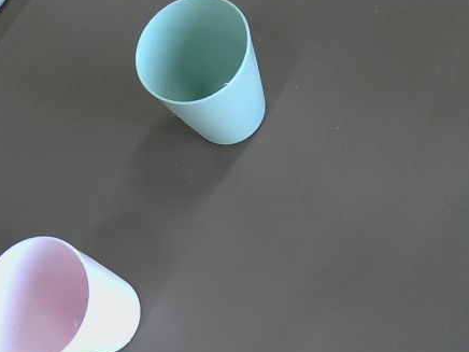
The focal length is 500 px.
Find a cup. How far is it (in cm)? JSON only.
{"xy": [197, 64], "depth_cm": 36.7}
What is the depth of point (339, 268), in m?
0.338
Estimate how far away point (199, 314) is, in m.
0.353
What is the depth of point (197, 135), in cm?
38.8
